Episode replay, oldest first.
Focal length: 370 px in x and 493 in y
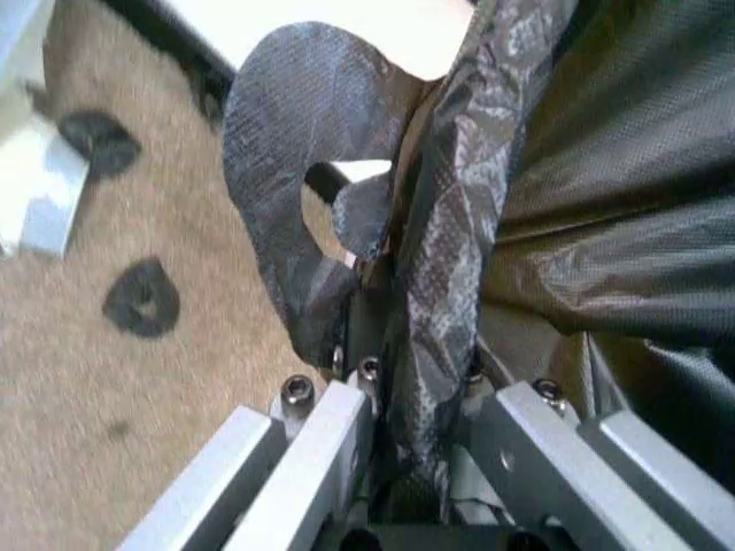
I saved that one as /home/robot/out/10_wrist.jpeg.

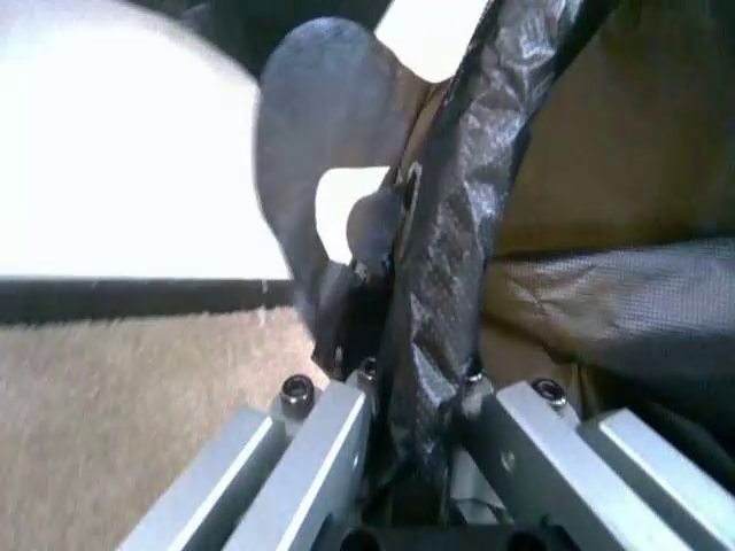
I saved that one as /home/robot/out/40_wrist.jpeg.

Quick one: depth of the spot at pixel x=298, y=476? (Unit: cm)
roughly 6.7 cm
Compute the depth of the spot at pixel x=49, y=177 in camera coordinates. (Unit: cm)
roughly 32.6 cm
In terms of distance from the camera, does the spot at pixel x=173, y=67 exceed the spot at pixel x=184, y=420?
no
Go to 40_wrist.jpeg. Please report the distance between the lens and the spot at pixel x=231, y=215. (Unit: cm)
roughly 47.0 cm
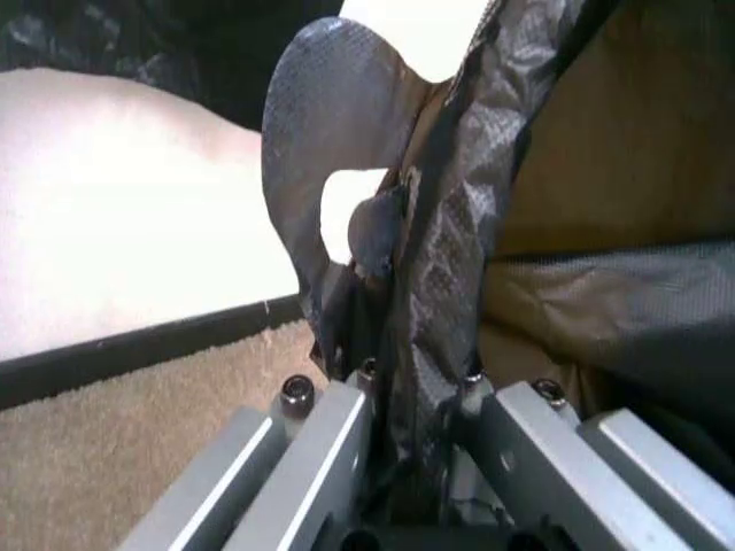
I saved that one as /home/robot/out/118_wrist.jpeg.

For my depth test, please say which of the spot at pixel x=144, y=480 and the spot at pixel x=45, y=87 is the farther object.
the spot at pixel x=144, y=480
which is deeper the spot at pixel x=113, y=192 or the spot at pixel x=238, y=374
the spot at pixel x=238, y=374
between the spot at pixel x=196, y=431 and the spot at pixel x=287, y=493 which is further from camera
the spot at pixel x=196, y=431
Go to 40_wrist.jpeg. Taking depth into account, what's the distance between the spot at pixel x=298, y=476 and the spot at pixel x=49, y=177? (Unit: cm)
roughly 38.2 cm
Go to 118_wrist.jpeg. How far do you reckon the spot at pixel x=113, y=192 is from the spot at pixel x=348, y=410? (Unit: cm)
roughly 36.6 cm
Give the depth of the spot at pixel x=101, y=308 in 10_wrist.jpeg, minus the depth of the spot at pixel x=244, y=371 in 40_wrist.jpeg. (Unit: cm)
-19.9 cm
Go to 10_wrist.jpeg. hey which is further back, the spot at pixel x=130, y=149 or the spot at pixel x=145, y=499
the spot at pixel x=130, y=149
